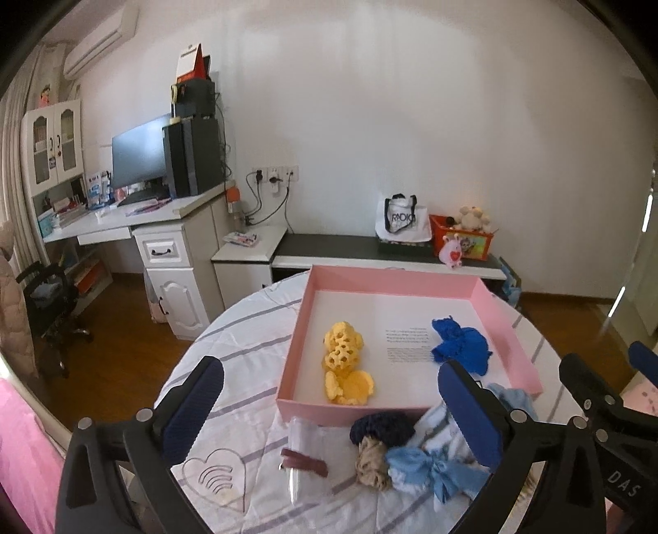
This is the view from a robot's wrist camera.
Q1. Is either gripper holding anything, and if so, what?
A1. No, the gripper jaws in view are open and don't appear to be holding anything.

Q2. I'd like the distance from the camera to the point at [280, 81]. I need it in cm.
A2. 106.2

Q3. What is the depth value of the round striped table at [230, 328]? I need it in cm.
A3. 32.1

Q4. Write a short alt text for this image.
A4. Black robot grippers with blue pads reach toward a round table holding a shallow pink box and colorful fabric hair ties in a home room.

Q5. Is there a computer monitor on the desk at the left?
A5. Yes, a computer monitor stands on the white desk.

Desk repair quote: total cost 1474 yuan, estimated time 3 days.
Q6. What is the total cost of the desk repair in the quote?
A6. 1474 yuan

